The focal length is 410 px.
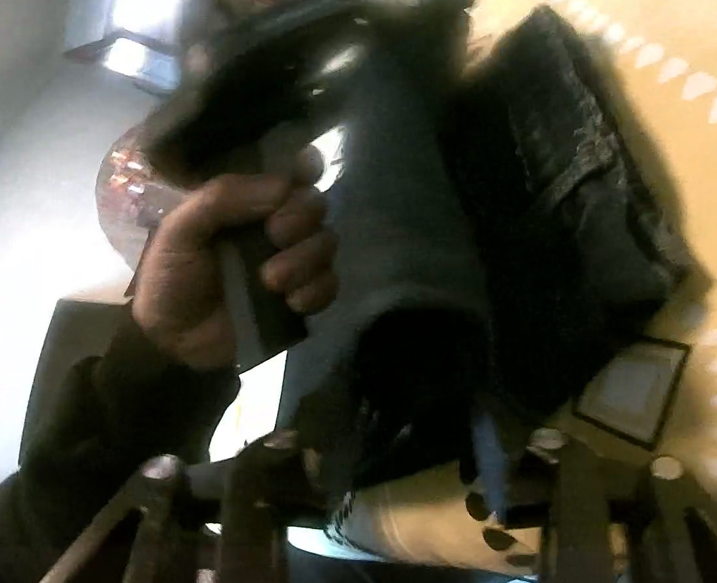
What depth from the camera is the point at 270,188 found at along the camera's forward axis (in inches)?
6.75

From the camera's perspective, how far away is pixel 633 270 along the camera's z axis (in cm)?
10.4

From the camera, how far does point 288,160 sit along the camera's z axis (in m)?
0.18

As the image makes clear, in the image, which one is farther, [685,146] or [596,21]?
[596,21]

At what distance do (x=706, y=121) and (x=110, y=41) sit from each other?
12.048 ft

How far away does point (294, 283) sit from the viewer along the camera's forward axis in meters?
0.17

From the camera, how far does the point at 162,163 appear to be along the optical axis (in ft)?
0.57

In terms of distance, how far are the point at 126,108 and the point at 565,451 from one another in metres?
3.30

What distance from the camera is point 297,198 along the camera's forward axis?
0.18 meters

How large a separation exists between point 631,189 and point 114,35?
12.236 ft

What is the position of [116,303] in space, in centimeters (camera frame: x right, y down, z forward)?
(-120.3, 7.5, 174.9)

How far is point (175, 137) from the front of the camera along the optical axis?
0.552 ft

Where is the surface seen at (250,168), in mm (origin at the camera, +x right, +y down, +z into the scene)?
(-52, -57, 181)

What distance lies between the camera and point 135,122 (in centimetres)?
245.8

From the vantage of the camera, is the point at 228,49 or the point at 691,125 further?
the point at 228,49

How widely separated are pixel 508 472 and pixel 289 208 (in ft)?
0.45

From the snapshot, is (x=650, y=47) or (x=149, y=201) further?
(x=149, y=201)

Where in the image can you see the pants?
[414, 216]
